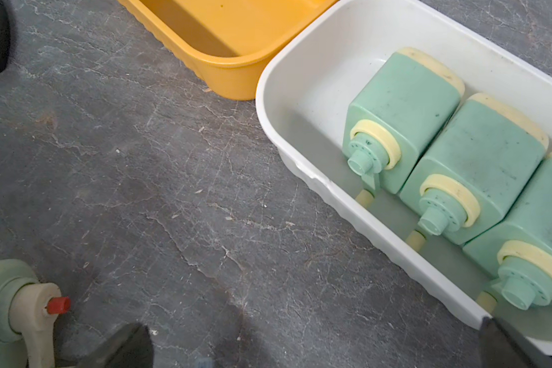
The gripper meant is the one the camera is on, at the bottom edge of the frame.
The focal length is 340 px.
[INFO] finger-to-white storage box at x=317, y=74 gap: 23 centimetres
